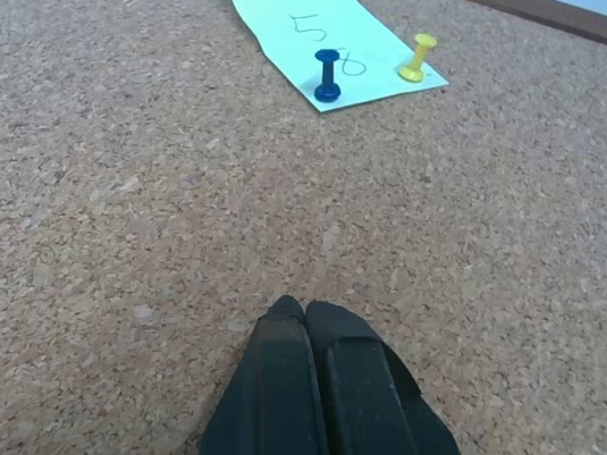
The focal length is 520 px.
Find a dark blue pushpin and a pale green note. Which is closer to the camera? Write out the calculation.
Dark blue pushpin: pixel (328, 93), depth ~ 14.9 cm
Pale green note: pixel (295, 0), depth ~ 18.3 cm
Comparison: 14.9 < 18.3
Closer: dark blue pushpin
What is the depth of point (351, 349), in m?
0.079
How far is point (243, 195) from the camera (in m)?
0.126
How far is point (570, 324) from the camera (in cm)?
11.5
